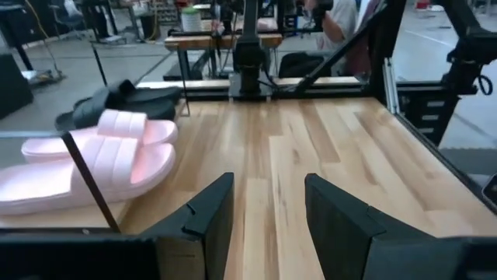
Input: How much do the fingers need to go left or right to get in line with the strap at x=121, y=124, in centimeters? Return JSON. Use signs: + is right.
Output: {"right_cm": -23.1}
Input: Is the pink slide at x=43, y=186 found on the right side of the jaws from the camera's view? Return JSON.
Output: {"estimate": false}
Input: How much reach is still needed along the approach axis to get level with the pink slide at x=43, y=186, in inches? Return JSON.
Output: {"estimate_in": 7.8}
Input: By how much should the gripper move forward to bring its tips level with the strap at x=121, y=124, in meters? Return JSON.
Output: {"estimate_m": 0.315}
